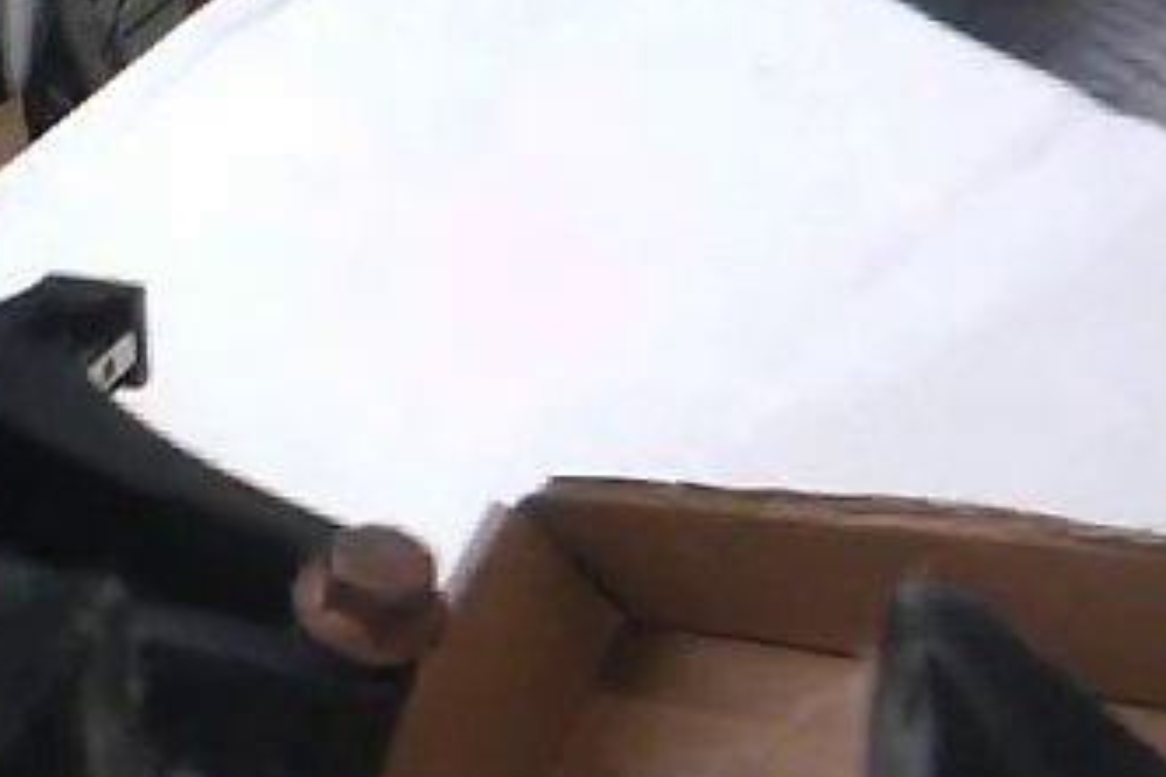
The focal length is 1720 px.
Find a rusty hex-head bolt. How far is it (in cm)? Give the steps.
Position in the image: (372, 603)
Edge pixels: (330, 554), (427, 650)
Span in the image = √((427 − 330)² + (650 − 554)²) = 136 px
True span ≈ 1.8 cm
Distance from the camera = focal length × true span / span in the image = 1720 × 1.8 / 136 = 22.8 cm
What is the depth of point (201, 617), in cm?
23.0
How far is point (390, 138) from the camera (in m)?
0.550
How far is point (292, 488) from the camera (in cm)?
45.0
